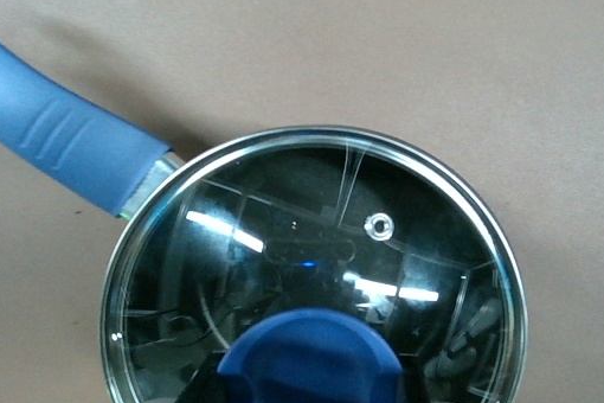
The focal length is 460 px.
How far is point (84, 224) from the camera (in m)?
0.263
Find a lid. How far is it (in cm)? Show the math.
Position in the image: (344, 221)
Edge pixels: (110, 267), (520, 284)
Size in the image = √((520 − 110)² + (284 − 267)²) = 410 px
Real size ≈ 16.0 cm
Depth = focal length × real size / size in the image = 460 × 16.0 / 410 = 18.0 cm
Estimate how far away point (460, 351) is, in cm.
18.9
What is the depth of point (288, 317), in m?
0.145
